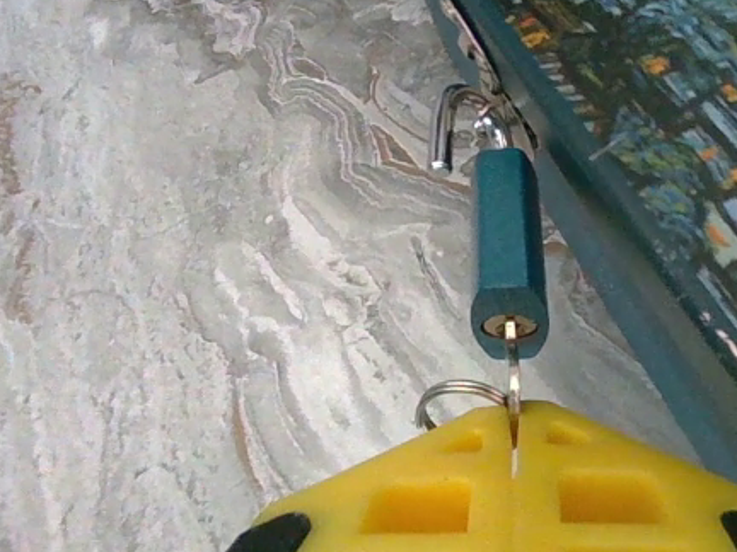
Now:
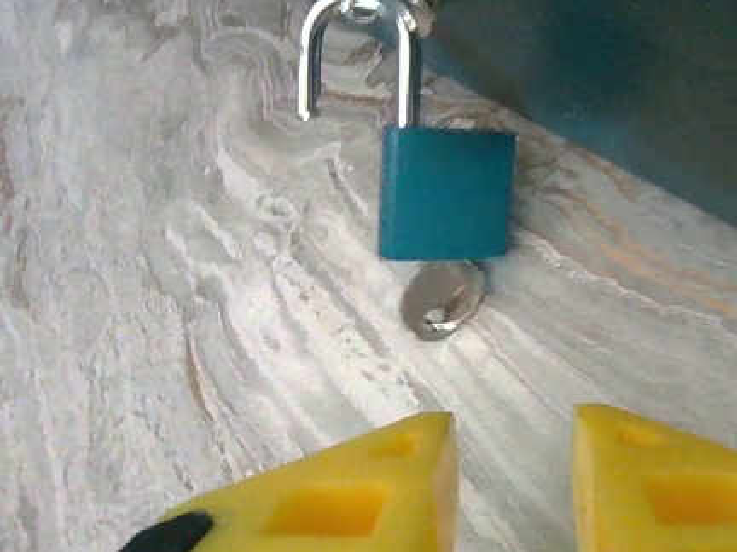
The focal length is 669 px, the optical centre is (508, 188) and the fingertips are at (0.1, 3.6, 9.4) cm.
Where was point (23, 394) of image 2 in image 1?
[13, 420]
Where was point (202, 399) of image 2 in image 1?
[250, 464]
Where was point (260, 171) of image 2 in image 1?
[333, 233]
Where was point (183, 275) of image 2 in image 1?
[234, 324]
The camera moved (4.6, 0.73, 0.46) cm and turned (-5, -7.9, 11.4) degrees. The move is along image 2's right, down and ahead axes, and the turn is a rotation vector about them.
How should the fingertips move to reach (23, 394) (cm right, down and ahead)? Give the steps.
Same point in image 1: (13, 420)
Lens distortion: small
Without the rotation = (13, 420) rotated by (5, 7.9, -11.4) degrees = (197, 415)
Shift in x = 197 − 23 = 174 px
Pixels from centre = 197 − 508 = -311 px
Depth = (focal length × move right − pixels from centre × move ahead) / shift = (669 × 4.6 − (-311) × 0.46) / 174 = (3077.4 − (-143.06)) / 174 = 3220.46 / 174 = 18.5 cm
Right of the camera ≈ -13.6 cm
Down from the camera ≈ 5.8 cm
Offset = (right, down, depth) − fingertips = (-13.6, 5.8, 18.5) − (0.1, 3.6, 9.4) = (-13.7, 2.2, 9.1) cm
Would closing now pinch that exact spot? no
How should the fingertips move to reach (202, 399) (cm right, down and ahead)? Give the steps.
Same point in image 1: (250, 464)
Lens distortion: small
Without the rotation = (250, 464) rotated by (5, 7.9, -11.4) degrees = (406, 423)
Shift in x = 406 − 202 = 204 px
Pixels from centre = 406 − 508 = -102 px
Depth = (focal length × move right − pixels from centre × move ahead) / shift = (669 × 4.6 − (-102) × 0.46) / 204 = (3077.4 − (-46.92)) / 204 = 3124.32 / 204 = 15.3 cm
Right of the camera = (x − centre x) × depth / focal length = (202 − 508) × 15.3 / 669 = -7.0 cm
Down from the camera = (y − centre y) × depth / focal length = (399 − 188) × 15.3 / 669 = 4.8 cm
Offset = (right, down, depth) − fingertips = (-7.0, 4.8, 15.3) − (0.1, 3.6, 9.4) = (-7.1, 1.2, 5.9) cm
Would closing now pinch that exact spot? no
